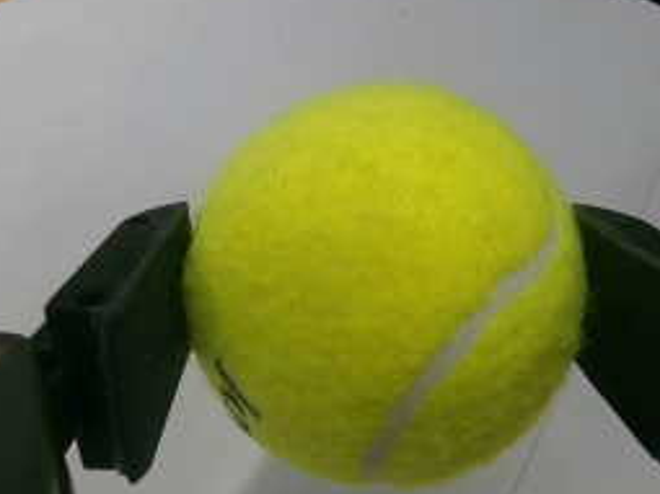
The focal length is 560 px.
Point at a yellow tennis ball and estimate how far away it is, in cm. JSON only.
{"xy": [384, 272], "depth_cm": 8.1}
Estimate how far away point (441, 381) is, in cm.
8.2
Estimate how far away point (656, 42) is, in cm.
31.1
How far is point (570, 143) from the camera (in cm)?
26.3
